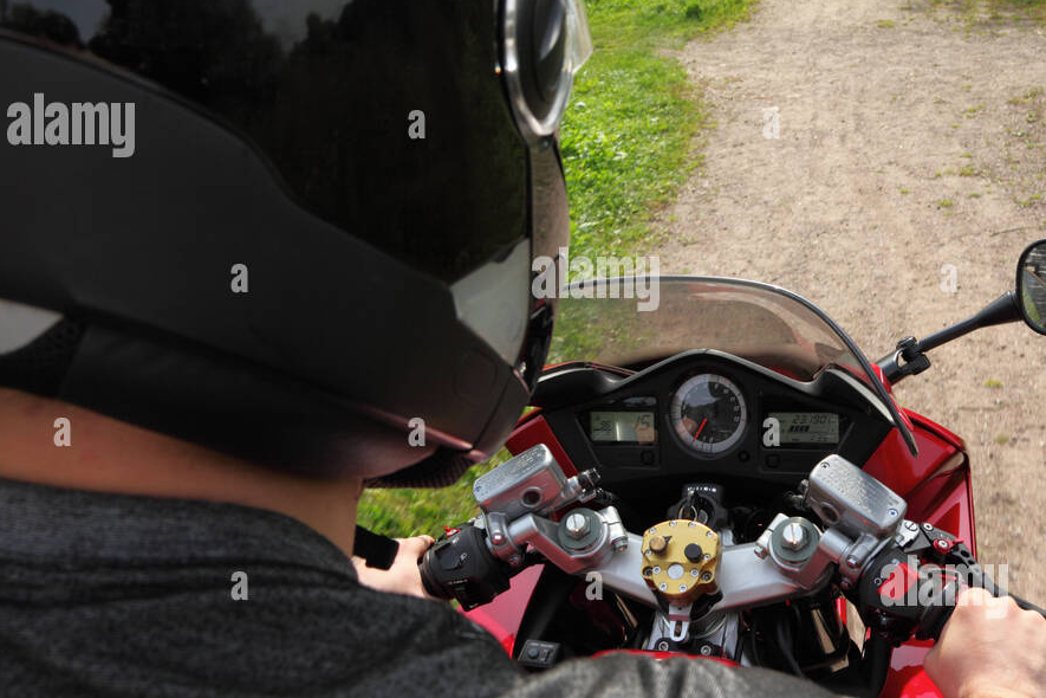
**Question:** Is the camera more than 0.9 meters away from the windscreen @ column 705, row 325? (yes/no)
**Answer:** Yes.

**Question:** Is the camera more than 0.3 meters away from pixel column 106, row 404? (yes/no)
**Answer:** Yes.

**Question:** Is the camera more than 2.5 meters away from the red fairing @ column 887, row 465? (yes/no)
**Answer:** No.

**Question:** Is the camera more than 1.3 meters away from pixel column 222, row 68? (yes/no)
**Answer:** No.

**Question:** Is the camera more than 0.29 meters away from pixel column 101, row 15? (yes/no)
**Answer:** Yes.

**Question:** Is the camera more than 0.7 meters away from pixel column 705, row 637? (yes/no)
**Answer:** Yes.

